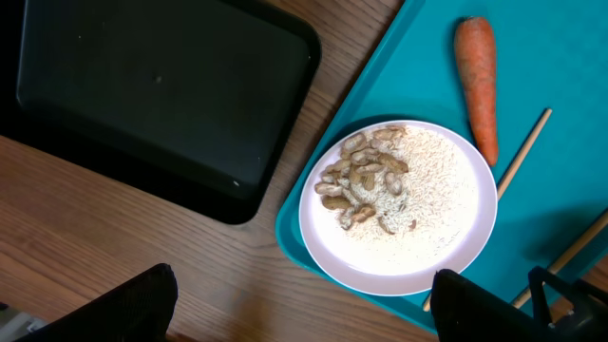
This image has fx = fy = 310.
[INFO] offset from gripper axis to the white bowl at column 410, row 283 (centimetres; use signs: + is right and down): +11.2, +17.7
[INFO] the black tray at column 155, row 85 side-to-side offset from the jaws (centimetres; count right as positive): -13.9
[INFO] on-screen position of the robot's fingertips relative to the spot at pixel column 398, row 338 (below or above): above
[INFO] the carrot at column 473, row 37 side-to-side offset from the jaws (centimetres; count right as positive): +13.1
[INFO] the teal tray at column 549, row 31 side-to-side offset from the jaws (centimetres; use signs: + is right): +20.3
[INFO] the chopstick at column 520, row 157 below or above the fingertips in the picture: above
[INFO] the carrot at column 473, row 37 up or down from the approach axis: up
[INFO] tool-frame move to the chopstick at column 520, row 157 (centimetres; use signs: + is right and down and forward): +20.1, +4.1, +19.2
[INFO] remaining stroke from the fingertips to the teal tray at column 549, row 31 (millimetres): 209
